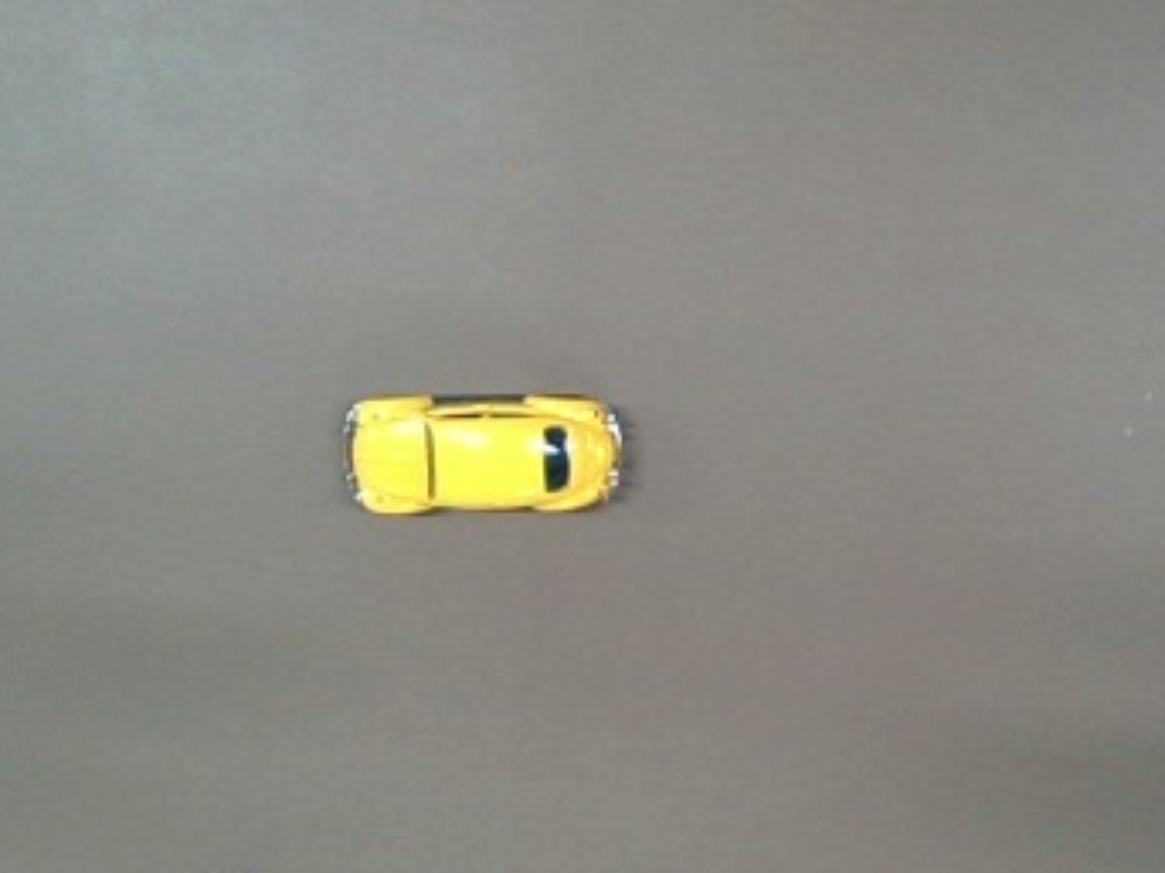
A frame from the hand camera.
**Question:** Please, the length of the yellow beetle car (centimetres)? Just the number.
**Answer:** 10.7

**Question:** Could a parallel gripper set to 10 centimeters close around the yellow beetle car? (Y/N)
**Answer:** Y

